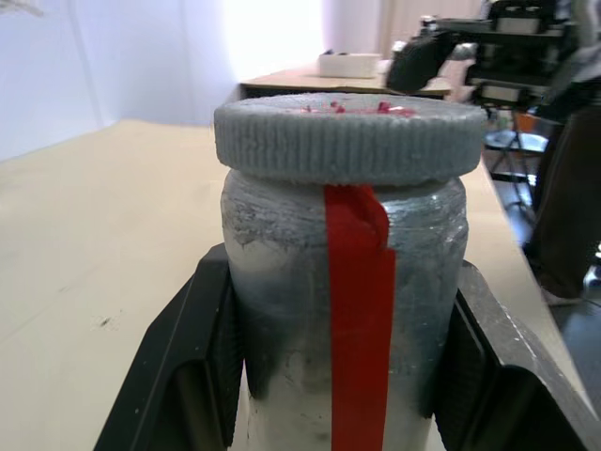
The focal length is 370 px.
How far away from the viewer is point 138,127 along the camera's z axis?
82.9 centimetres

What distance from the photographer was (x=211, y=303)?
0.219ft

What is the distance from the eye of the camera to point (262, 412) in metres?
0.08

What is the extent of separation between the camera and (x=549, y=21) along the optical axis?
0.17 metres

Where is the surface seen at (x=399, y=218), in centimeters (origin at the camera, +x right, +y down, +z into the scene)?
(1.5, -0.1, 5.8)

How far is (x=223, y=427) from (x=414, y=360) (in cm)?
3.7

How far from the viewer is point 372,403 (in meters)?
0.07

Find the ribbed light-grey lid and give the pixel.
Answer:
(348, 137)

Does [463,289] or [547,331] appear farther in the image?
[547,331]

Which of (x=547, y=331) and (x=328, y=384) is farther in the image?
(x=547, y=331)

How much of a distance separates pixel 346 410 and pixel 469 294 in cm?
3.1

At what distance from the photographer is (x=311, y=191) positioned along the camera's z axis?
0.189ft

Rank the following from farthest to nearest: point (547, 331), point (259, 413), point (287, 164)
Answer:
point (547, 331)
point (259, 413)
point (287, 164)

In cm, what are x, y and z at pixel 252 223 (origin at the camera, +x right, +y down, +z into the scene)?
(-0.8, -0.1, 6.1)

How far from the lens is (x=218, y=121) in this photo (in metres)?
0.06

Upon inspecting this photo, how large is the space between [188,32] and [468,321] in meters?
1.03

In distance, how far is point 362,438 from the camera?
68 mm

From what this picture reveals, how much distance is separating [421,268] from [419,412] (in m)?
0.03
